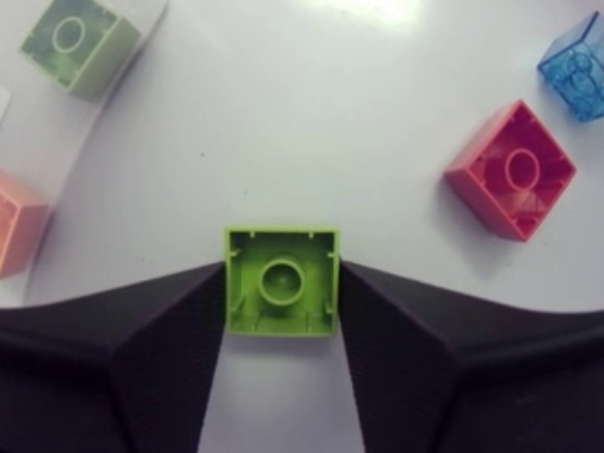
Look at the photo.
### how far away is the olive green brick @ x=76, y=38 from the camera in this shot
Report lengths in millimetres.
101

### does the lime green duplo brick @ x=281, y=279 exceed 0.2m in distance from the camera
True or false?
false

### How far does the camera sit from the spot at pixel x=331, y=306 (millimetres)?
104

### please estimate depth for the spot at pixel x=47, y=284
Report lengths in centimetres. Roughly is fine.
13

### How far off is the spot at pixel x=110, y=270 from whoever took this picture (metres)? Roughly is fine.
0.13

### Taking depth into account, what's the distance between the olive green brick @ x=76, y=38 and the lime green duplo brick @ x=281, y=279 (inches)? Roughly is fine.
4

